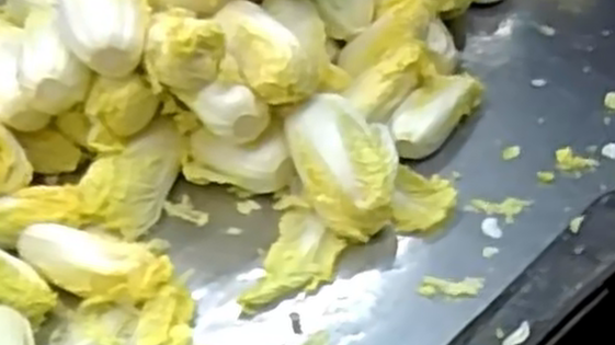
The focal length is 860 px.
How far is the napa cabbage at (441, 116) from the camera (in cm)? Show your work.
Endpoints: (471, 75), (400, 157)
Physical size ≈ 12.9 cm
Size in the image = √((471 - 400)² + (157 - 75)²) = 108 px
Distance = focal length · physical size / size in the image = 860 · 12.9 / 108 = 102.7 cm
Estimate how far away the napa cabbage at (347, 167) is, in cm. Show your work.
Endpoints: (340, 95), (341, 236)
Physical size ≈ 14.8 cm
Size in the image = √((341 - 340)² + (236 - 95)²) = 141 px
Distance = focal length · physical size / size in the image = 860 · 14.8 / 141 = 90.3 cm
